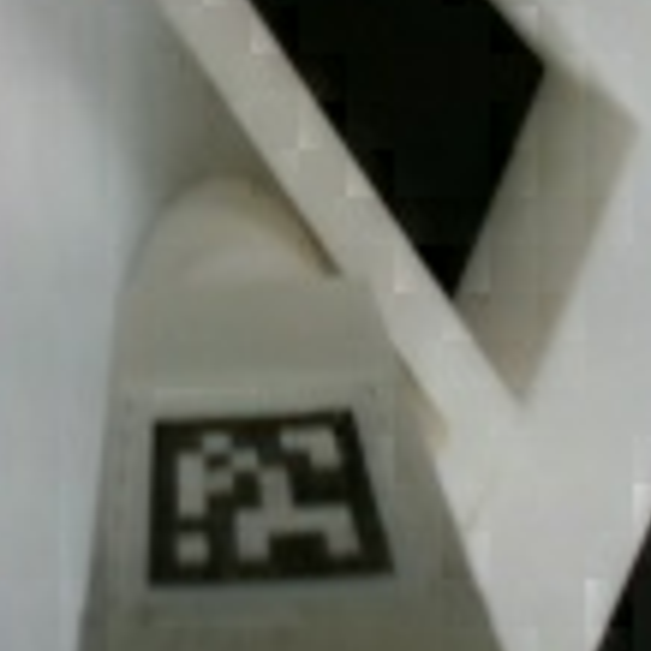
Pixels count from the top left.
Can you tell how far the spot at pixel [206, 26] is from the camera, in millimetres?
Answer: 111
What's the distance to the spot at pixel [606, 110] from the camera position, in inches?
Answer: 5.1
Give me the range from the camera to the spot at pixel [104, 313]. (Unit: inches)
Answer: 5.4
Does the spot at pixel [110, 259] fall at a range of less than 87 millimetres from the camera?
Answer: no
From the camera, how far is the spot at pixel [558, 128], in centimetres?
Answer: 14.0
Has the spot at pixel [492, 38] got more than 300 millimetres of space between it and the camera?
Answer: no
